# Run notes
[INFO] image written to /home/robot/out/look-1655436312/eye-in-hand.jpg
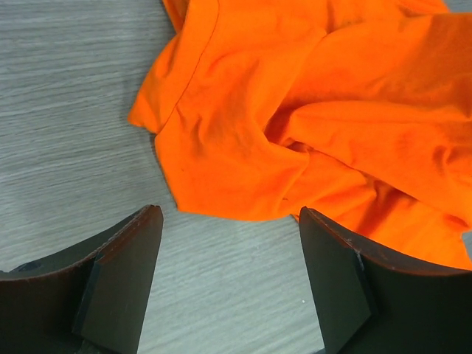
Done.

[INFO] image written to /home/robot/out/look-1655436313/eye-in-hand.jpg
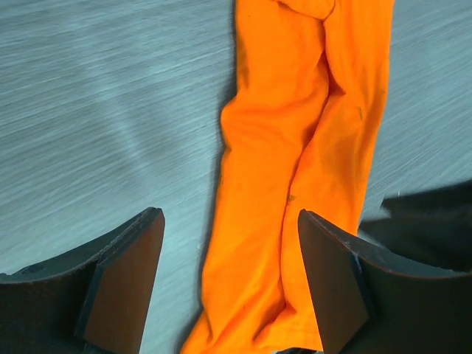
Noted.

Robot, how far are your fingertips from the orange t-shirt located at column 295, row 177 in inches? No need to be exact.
6
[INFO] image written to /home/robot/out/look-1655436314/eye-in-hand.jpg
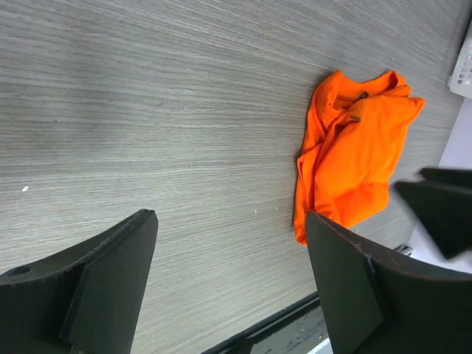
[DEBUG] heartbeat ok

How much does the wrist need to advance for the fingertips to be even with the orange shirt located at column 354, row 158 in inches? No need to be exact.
6
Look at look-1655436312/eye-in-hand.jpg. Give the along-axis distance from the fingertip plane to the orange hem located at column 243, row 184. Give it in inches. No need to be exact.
2
